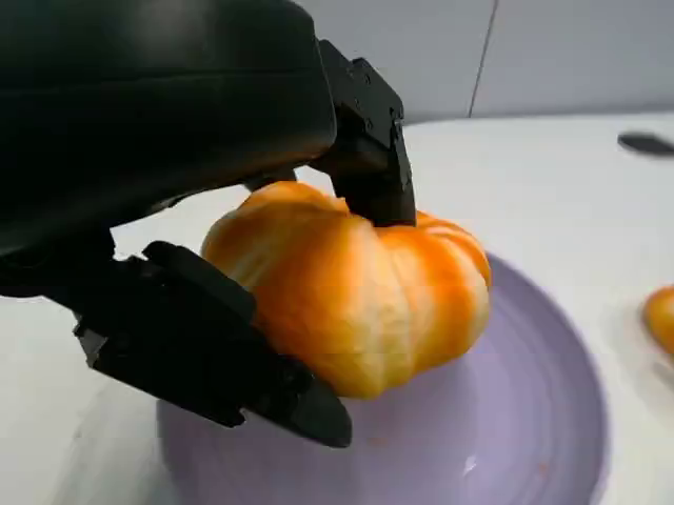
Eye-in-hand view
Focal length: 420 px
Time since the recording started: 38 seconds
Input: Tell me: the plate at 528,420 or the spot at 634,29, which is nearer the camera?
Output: The plate at 528,420
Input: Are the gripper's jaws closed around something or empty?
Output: Closed around something
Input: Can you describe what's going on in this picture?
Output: A black gripper is holding a golden-orange, bread-like item with a lobed shape over a round purple plate. The plate sits on a white surface with a pale wall behind it. Part of another orange-brown item shows at the right edge, and a dark object lies farther back.
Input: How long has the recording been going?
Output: 38 seconds
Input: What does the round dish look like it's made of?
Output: It looks like it's made of smooth plastic.
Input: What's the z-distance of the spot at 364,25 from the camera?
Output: 35.4 cm
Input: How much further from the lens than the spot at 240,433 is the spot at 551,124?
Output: 22.8 cm
